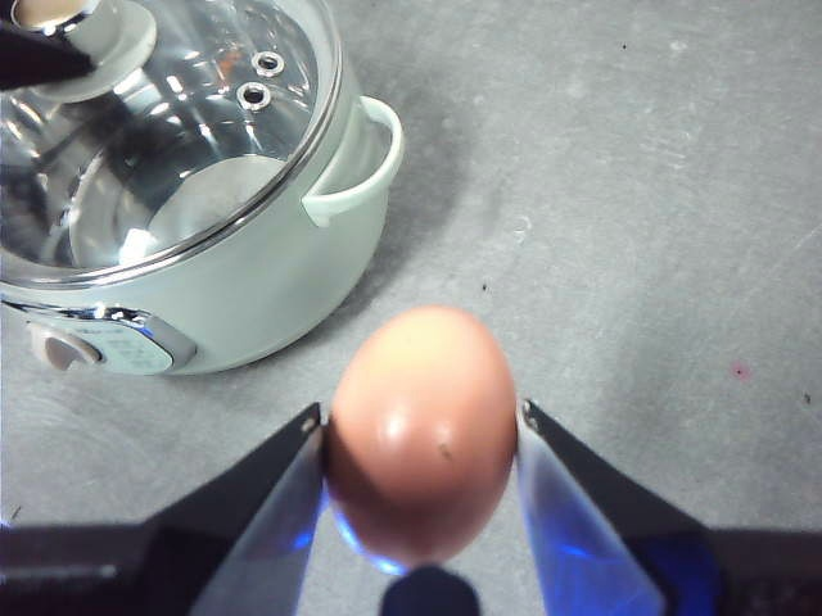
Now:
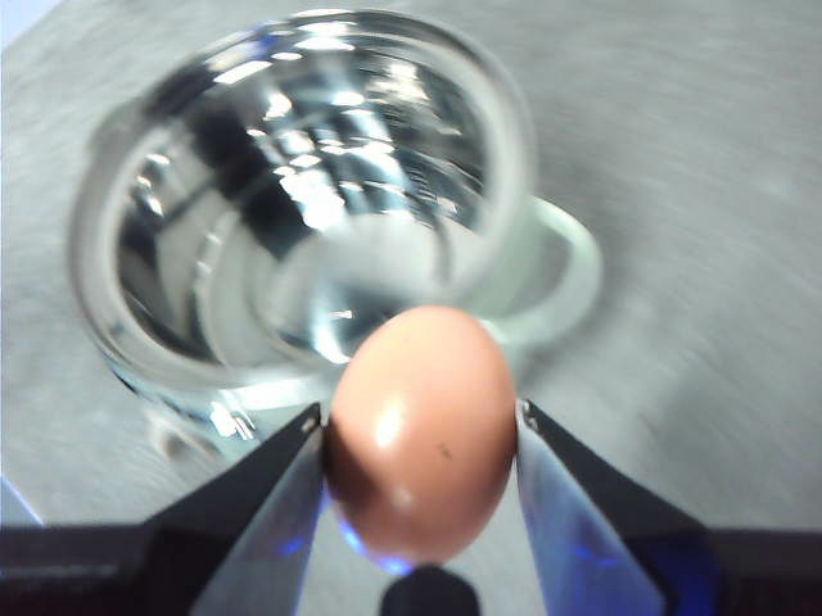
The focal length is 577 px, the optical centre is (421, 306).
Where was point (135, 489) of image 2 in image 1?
[32, 436]
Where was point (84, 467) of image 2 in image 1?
out of view
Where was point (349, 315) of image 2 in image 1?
hidden
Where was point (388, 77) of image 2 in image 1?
[216, 14]
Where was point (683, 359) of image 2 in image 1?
[512, 237]
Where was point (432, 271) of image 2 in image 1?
hidden
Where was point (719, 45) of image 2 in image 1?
out of view
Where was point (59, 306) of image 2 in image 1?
out of view
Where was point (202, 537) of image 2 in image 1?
on the gripper
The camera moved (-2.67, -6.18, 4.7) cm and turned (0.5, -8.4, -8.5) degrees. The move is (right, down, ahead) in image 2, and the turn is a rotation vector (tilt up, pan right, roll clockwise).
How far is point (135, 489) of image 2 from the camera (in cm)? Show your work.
Same point in image 1: (32, 436)
Lens distortion: small
With the camera's turn undone = (32, 436) rotated by (-0.5, 8.4, 8.5) degrees = (130, 382)
Disparity in y = 382 − 489 = -107 px
Pixels from centre = 382 − 306 = 76 px
Depth = (focal length × move down − pixels from centre × move ahead) ÷ disparity = (577 × (-6.18) − 76 × 4.7) ÷ (-107) = (-3565.86 − 357.2) ÷ (-107) = -3923.06 ÷ (-107) = 36.7 cm
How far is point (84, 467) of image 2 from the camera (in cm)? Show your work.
Same point in image 1: out of view, so can't triangulate
Estimated depth ≈ 38.3 cm
